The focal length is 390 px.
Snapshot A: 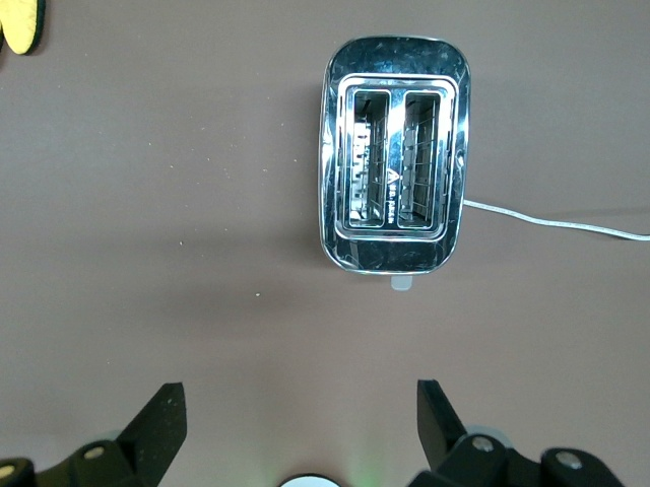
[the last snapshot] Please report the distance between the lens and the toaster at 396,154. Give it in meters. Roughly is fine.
0.41
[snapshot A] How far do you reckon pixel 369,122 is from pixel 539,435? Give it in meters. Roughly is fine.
0.59
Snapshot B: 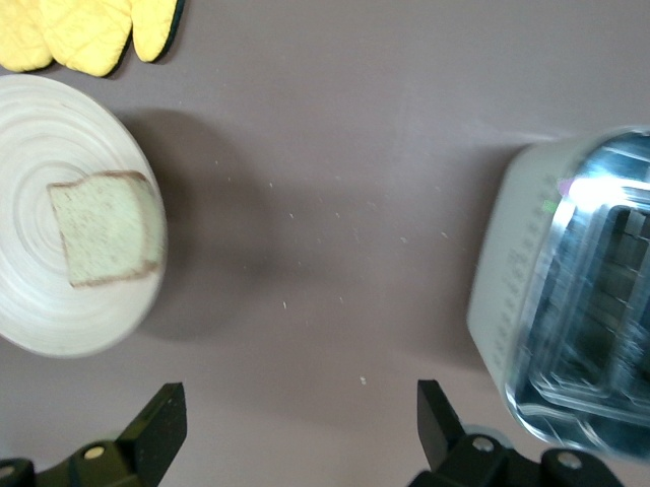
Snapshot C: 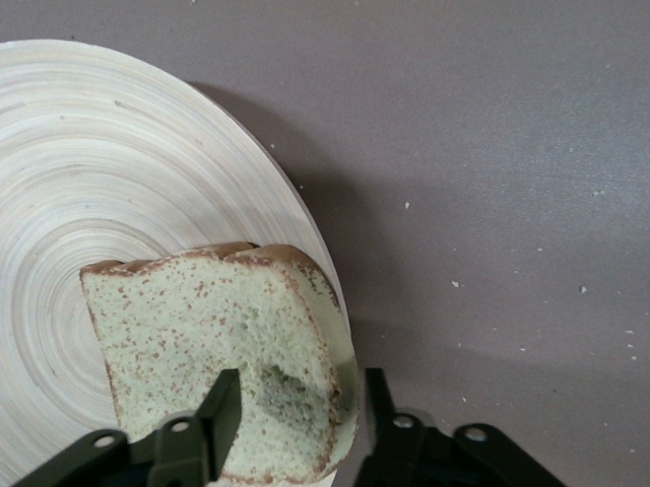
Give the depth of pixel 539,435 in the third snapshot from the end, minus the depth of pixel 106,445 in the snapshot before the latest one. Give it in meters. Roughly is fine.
0.55
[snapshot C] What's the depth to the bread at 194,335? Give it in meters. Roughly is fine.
0.18
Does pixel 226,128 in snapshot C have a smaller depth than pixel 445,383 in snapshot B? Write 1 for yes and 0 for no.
1
